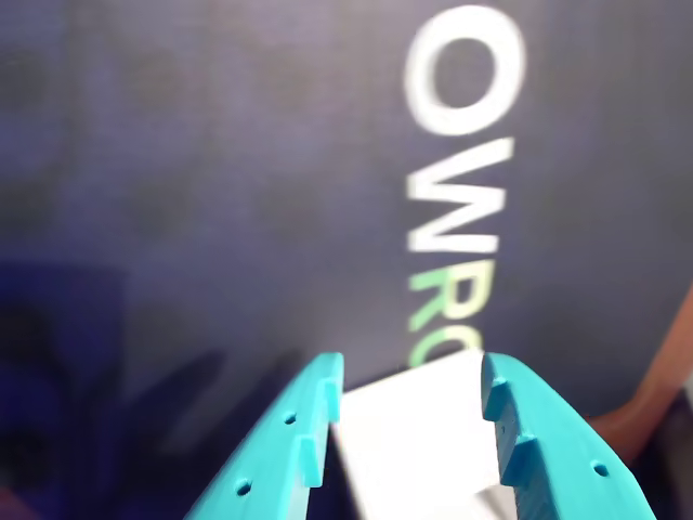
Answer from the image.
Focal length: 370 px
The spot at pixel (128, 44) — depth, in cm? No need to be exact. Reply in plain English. From the viewpoint of this photo, the spot at pixel (128, 44) is 10cm away.
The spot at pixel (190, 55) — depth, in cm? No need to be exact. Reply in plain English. From the viewpoint of this photo, the spot at pixel (190, 55) is 10cm away.
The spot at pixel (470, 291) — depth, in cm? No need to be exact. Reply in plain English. From the viewpoint of this photo, the spot at pixel (470, 291) is 16cm away.
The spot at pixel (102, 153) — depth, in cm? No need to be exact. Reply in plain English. From the viewpoint of this photo, the spot at pixel (102, 153) is 10cm away.
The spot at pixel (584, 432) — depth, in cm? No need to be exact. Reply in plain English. From the viewpoint of this photo, the spot at pixel (584, 432) is 9cm away.
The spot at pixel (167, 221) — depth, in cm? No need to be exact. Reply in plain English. From the viewpoint of this photo, the spot at pixel (167, 221) is 12cm away.
